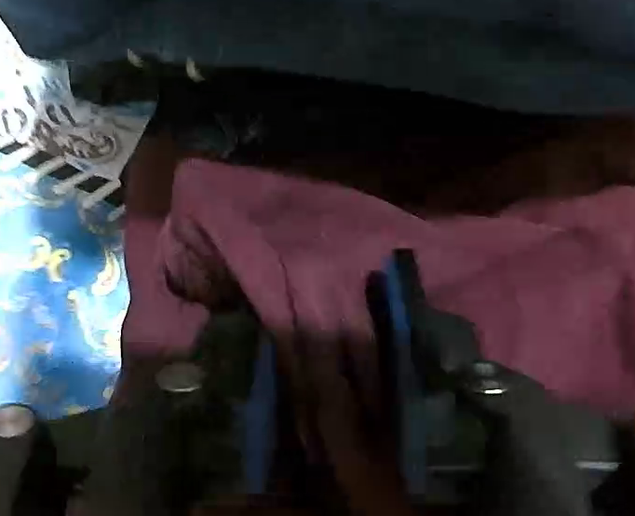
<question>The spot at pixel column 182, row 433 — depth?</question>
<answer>It's about 3.0in away.</answer>
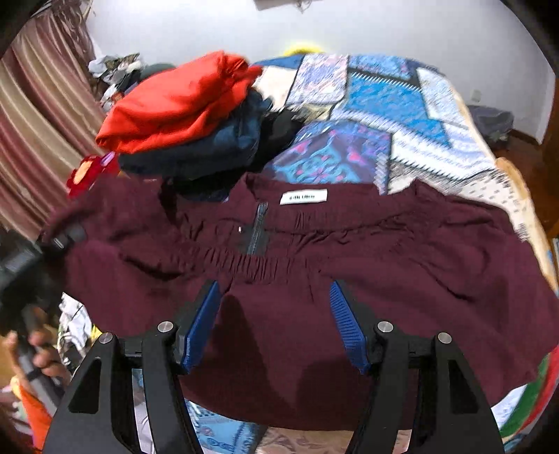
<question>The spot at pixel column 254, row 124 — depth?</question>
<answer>It's about 11.1in away.</answer>
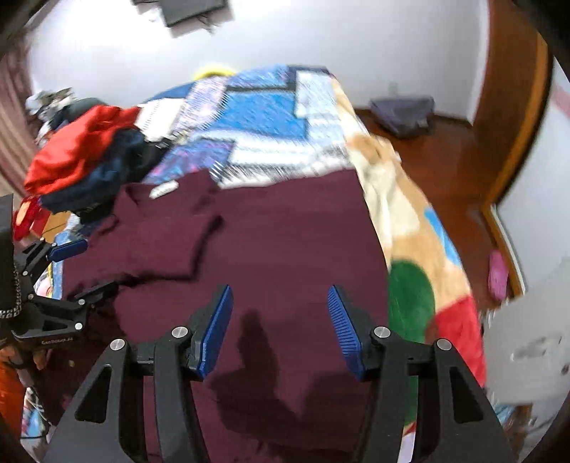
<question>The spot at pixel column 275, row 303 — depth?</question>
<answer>It's about 6.5in away.</answer>
